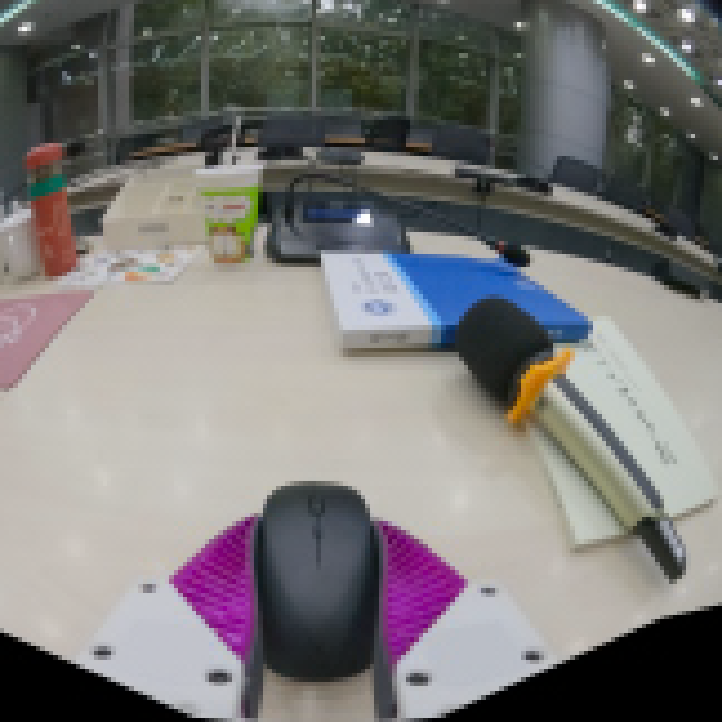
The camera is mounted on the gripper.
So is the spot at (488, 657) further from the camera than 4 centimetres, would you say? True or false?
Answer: true
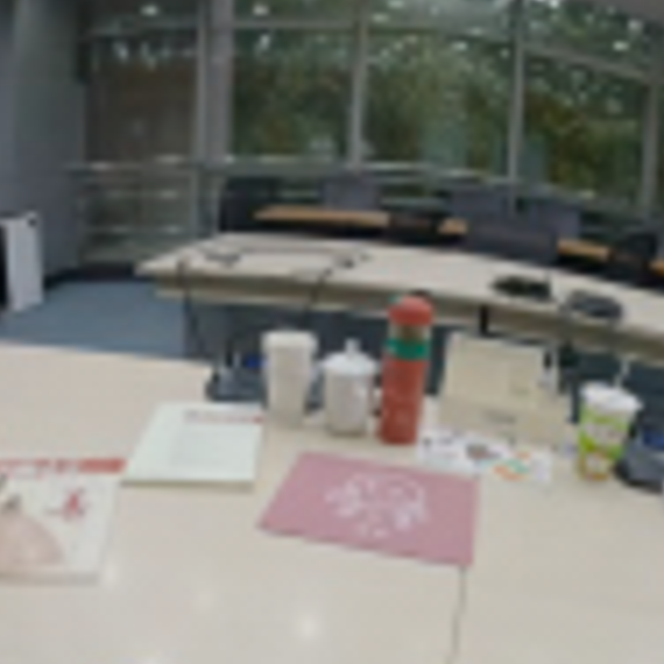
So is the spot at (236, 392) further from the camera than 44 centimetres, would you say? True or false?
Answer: true
